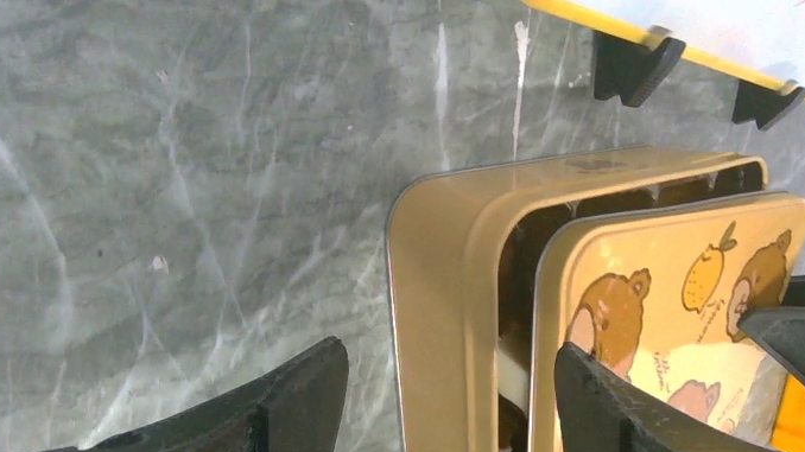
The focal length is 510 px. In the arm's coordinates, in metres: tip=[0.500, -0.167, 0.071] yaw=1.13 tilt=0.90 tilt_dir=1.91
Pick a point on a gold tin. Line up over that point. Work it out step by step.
Gold tin: at (469, 212)
Spot straight below the gripper: (356, 302)
Offset right in the image ~ 0.020 m
Offset up in the image ~ 0.035 m
Image right, in the arm's axes = (cos(yaw), sin(yaw)) = (cos(1.13), sin(1.13)) = (0.427, 0.904)
Image up, in the arm's axes = (-sin(yaw), cos(yaw)) = (-0.904, 0.427)
Move = offset right * image right + offset up * image up = 0.020 * (0.427, 0.904) + 0.035 * (-0.904, 0.427) = (-0.023, 0.033) m
New position = tip + move = (0.500, -0.167) + (-0.023, 0.033) = (0.477, -0.134) m
Length of the move = sqrt((-0.023)**2 + 0.033**2) = 0.040 m
Lined up to begin with (within 0.02 m)? 0.040 >= 0.02, so no
